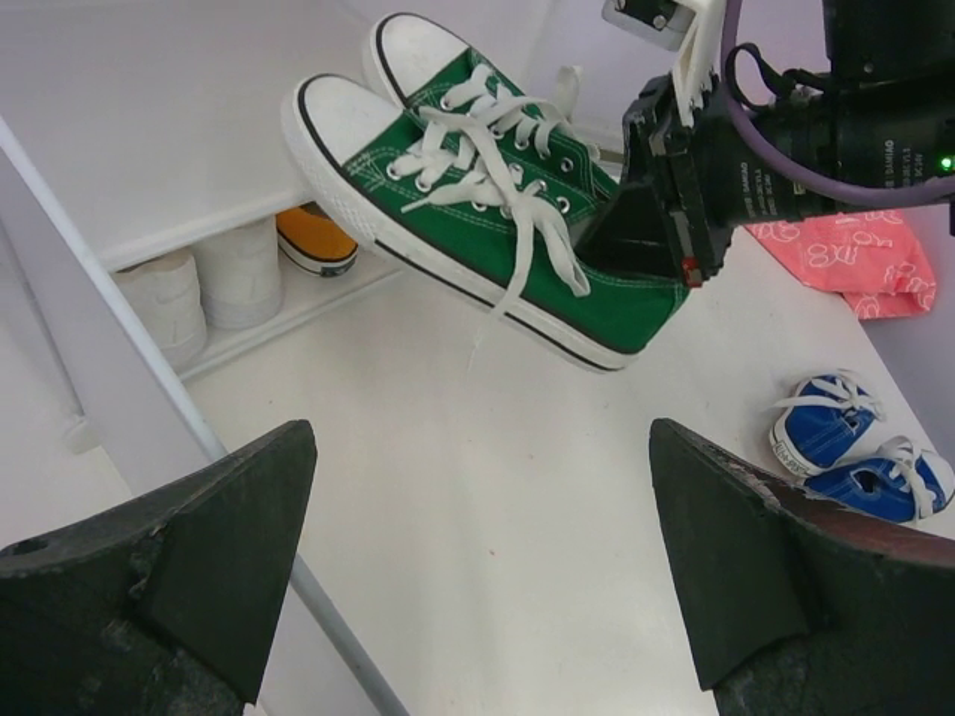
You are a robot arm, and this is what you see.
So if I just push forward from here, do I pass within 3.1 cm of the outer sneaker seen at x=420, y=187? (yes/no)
no
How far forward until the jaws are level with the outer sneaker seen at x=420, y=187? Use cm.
19.2 cm
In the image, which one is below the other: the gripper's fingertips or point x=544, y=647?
point x=544, y=647
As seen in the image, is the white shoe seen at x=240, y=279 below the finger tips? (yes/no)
no
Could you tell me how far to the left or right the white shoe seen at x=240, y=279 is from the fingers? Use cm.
19.5 cm to the left
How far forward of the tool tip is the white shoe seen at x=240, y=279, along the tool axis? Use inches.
10.6 in
